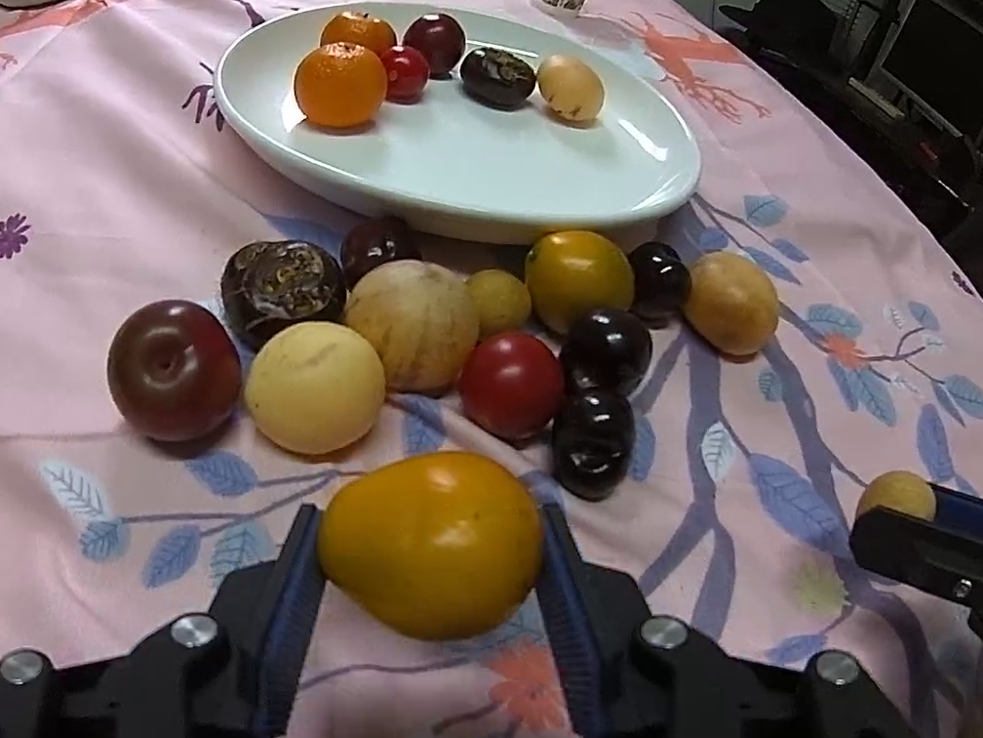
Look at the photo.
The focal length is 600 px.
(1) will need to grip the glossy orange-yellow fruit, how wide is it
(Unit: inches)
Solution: About 1.6 in across.
